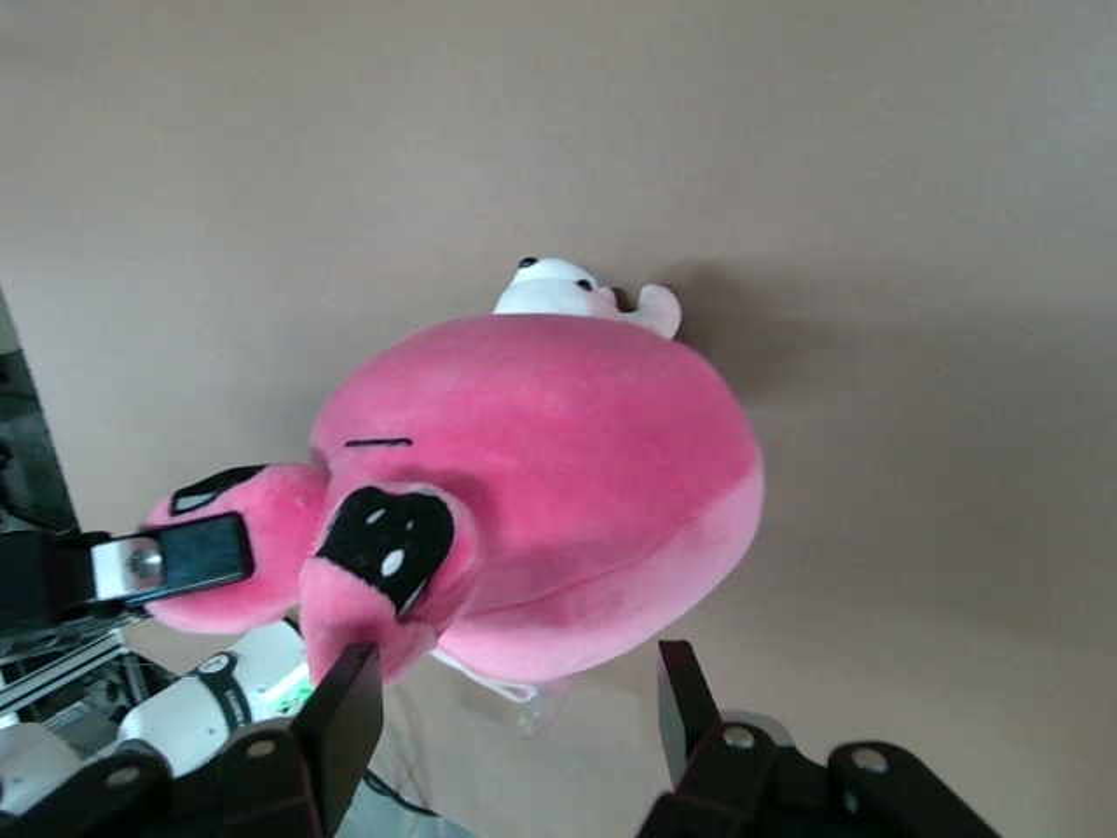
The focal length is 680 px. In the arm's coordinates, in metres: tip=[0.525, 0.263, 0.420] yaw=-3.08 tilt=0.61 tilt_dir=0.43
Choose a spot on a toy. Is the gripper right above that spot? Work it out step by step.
Toy: pixel (559, 473)
Where the gripper would land: (658, 534)
Offset right in the image ~ -0.031 m
Offset up in the image ~ 0.021 m
Image right, in the arm's axes = (cos(yaw), sin(yaw)) = (cos(-3.08), sin(-3.08)) = (-0.998, -0.062)
Image up, in the arm's axes = (-sin(yaw), cos(yaw)) = (0.062, -0.998)
Move = offset right * image right + offset up * image up = -0.031 * (-0.998, -0.062) + 0.021 * (0.062, -0.998) = (0.032, -0.019) m
New position = tip + move = (0.525, 0.263) + (0.032, -0.019) = (0.557, 0.244) m
Length of the move = sqrt(0.032**2 + (-0.019)**2) = 0.037 m
Lined up (within 0.02 m)? 0.037 >= 0.02, so no
